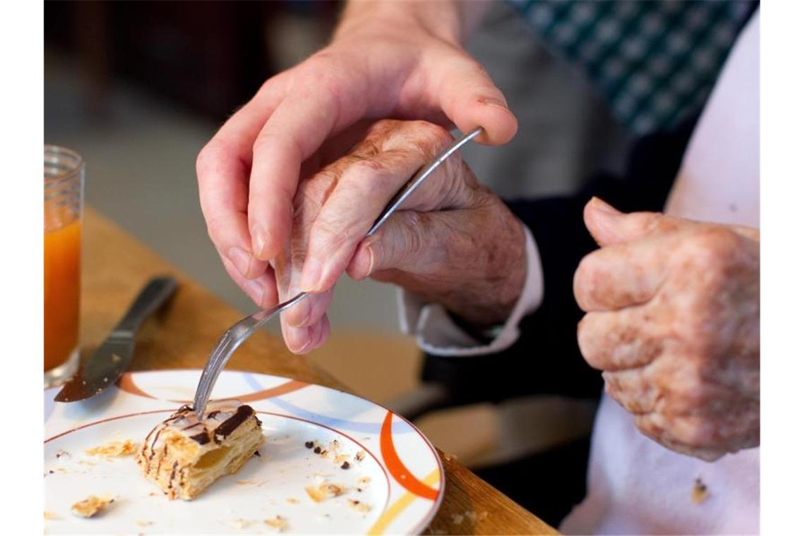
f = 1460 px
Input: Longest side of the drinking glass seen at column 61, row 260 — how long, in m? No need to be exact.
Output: Around 0.12 m.
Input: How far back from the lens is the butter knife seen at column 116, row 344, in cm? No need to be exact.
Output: Around 75 cm.
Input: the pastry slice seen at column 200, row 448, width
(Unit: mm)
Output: Around 35 mm.
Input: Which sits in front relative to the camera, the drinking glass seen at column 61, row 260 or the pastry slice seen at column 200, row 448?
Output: The pastry slice.
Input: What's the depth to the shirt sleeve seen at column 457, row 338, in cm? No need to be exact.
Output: Around 82 cm.
